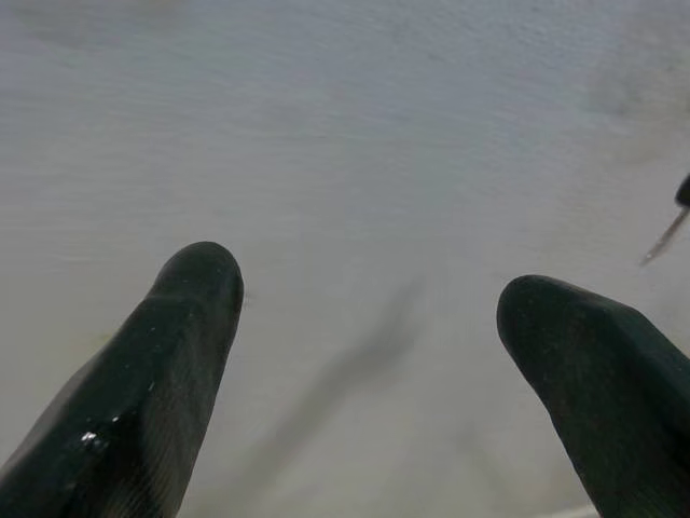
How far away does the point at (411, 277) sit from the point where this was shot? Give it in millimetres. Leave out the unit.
289
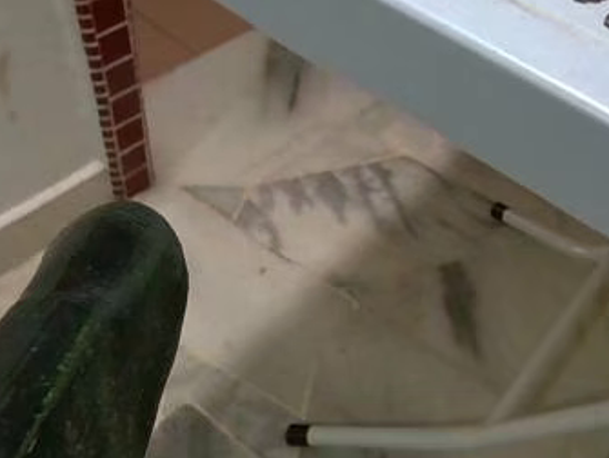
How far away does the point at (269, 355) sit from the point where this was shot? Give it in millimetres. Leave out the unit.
950
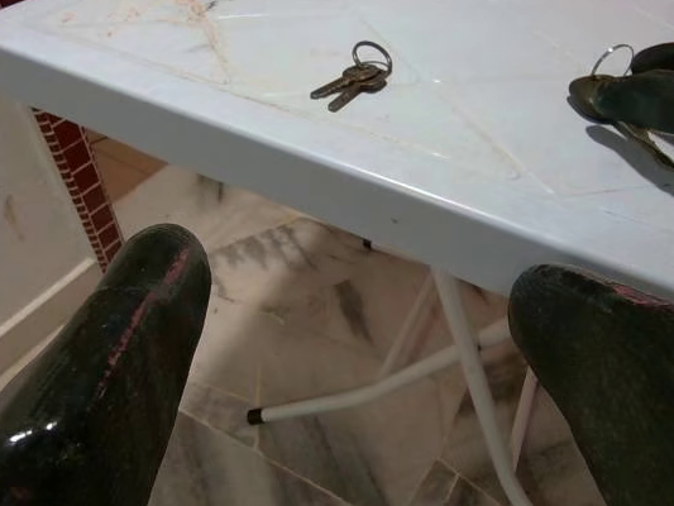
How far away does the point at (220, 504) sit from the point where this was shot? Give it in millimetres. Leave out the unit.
826
